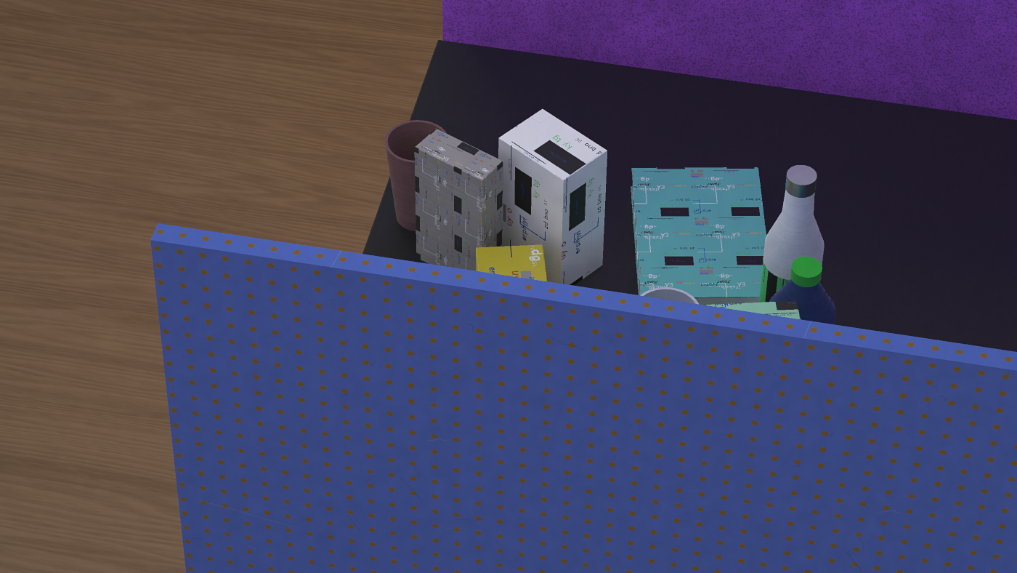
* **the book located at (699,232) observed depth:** 3.08 m
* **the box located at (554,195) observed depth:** 2.96 m
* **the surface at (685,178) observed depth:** 3.14 m
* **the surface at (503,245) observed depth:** 3.08 m
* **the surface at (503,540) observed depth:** 2.44 m
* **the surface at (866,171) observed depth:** 3.20 m
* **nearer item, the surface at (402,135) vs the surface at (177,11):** the surface at (402,135)
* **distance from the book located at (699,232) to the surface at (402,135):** 0.34 m
